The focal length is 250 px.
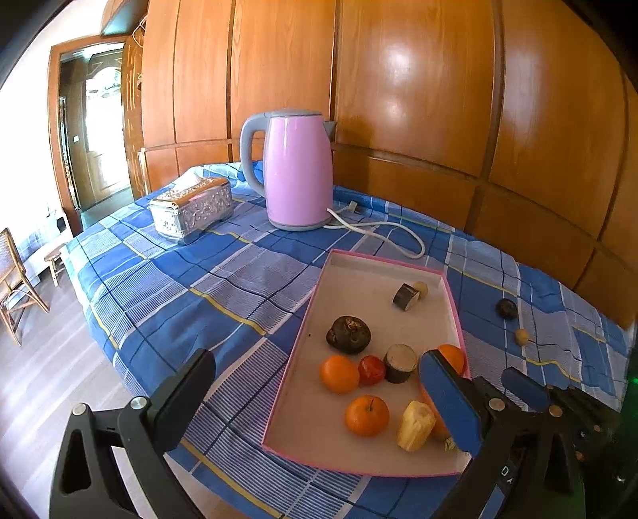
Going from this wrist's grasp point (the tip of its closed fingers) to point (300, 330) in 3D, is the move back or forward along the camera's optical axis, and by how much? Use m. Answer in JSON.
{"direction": "forward", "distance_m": 0.125}

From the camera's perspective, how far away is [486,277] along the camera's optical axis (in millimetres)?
404

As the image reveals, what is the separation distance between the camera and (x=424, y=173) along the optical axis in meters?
0.496

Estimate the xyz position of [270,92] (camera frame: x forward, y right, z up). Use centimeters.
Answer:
(55.0, -13.3, 53.4)

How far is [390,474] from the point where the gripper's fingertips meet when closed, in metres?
0.135

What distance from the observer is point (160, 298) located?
12.78 inches

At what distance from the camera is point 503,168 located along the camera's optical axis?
0.384 m

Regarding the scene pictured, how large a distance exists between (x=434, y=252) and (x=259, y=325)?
369 millimetres

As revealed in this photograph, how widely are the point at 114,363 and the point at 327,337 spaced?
29.3 cm

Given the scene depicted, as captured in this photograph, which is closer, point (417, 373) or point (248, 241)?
point (417, 373)

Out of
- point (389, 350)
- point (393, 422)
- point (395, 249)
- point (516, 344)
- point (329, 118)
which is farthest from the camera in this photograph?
point (329, 118)

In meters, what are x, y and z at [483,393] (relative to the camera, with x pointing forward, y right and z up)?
(0.070, 0.064, -0.044)

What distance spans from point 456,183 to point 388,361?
46.1 cm

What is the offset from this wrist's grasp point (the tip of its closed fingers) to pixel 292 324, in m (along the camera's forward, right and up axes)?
(0.168, -0.030, -0.023)

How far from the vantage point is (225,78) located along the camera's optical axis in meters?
0.568

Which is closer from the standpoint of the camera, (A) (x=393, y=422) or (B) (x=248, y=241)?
(A) (x=393, y=422)

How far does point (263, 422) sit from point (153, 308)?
238 millimetres

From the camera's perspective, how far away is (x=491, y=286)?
0.386 meters

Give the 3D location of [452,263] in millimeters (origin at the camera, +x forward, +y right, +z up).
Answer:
(434, 271, 29)

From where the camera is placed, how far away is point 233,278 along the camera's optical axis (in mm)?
370

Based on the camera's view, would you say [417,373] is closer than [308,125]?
Yes

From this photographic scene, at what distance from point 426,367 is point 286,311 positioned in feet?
0.761

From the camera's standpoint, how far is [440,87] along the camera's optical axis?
0.358m

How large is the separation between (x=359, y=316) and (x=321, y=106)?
53.5cm

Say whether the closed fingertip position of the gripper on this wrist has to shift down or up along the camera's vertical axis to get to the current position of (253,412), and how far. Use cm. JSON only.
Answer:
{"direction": "down", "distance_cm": 9.5}

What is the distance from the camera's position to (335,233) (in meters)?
0.493

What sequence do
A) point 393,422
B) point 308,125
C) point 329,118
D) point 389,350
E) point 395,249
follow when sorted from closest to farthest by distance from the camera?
point 393,422
point 389,350
point 308,125
point 395,249
point 329,118
